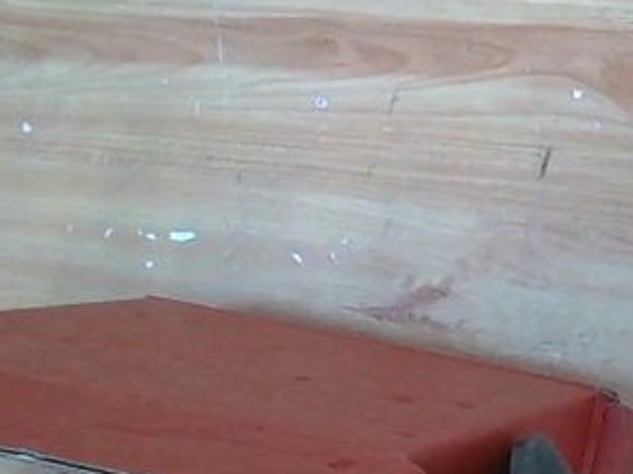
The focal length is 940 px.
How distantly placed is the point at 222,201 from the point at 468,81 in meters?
0.08

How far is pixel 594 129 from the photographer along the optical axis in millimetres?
208

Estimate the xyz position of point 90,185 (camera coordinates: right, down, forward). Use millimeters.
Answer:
(-63, -14, 290)

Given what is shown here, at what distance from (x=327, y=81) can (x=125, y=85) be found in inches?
2.68

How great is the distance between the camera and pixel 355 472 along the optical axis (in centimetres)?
10.9

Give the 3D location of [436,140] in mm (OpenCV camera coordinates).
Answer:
(30, -23, 230)

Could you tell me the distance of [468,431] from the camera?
0.425 ft

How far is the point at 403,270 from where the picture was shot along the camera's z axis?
0.753 ft

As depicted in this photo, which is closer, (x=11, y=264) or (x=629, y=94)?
(x=629, y=94)

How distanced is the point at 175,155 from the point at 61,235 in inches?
1.79

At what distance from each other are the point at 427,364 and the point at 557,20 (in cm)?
8.7

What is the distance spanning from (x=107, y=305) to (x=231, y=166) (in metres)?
0.05

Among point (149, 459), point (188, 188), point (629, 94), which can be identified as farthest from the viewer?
point (188, 188)

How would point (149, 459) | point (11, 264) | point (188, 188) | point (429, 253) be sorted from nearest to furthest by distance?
1. point (149, 459)
2. point (429, 253)
3. point (188, 188)
4. point (11, 264)

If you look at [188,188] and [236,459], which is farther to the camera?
[188,188]

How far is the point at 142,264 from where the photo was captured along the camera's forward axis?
27.6cm

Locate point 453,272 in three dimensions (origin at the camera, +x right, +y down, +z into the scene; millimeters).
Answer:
(33, 8, 222)

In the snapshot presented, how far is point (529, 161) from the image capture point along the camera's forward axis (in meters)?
0.21

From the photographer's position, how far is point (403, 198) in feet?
0.76

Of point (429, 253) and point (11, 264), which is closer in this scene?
point (429, 253)

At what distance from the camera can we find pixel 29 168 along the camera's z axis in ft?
1.00

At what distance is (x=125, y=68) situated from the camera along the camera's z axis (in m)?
0.29
